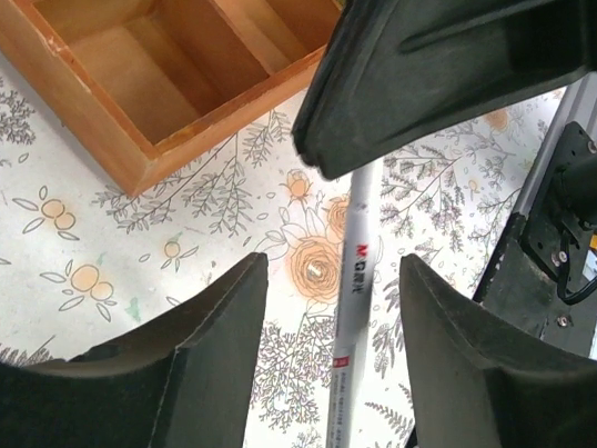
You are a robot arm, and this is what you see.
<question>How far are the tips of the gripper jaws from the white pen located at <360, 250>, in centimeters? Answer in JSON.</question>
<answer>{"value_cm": 2.2}</answer>
